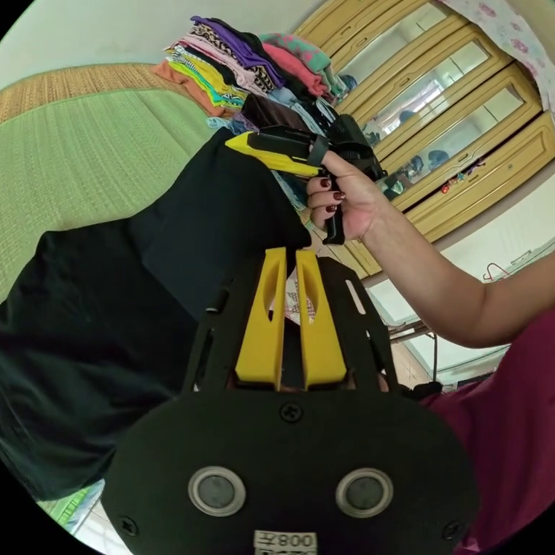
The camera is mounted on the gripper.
1. Which is the more faraway one, pixel column 454, row 233 or pixel column 460, row 164?
A) pixel column 460, row 164 B) pixel column 454, row 233
B
2. How far does the camera sit from pixel column 233, row 78?
A) 28.2 inches B) 20.1 inches C) 39.6 inches
A
3. whats closer to the camera pixel column 126, row 136 or pixel column 444, row 176
A) pixel column 126, row 136 B) pixel column 444, row 176
A
4. Quick one: pixel column 135, row 141 nearer the lens than pixel column 209, row 116?
A) No B) Yes
B
5. how far away is pixel column 233, row 78 from pixel column 454, row 233
A) 99.9 inches B) 216.8 inches
A
6. how far apart pixel column 135, row 141 and pixel column 126, row 136
A) 3.2 inches B) 1.9 inches
B
